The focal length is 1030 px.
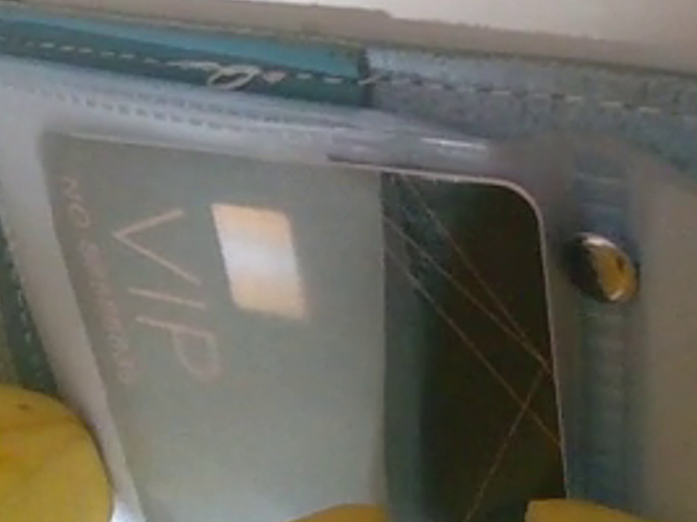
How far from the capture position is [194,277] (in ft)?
0.34

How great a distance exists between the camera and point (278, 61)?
0.292ft

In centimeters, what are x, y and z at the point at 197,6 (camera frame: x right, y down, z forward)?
(-1.4, -2.4, 9.6)

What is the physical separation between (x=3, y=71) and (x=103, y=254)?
22mm

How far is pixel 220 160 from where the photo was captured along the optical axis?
9.4cm

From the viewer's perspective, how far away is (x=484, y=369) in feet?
0.28

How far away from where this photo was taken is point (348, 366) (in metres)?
0.10

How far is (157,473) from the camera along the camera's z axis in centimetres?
12.3

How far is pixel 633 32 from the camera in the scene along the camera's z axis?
0.07 m

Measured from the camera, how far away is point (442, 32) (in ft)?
0.27

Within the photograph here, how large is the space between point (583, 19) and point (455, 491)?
45mm

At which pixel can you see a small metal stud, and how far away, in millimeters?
[596, 272], 77 millimeters

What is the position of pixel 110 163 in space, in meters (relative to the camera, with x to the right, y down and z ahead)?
(-0.023, -0.010, 0.103)

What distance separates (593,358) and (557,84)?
0.02 metres

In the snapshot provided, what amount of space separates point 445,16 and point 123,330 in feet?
0.17

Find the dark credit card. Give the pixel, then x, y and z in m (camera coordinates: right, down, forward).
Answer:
(481, 351), at (0.011, 0.007, 0.086)
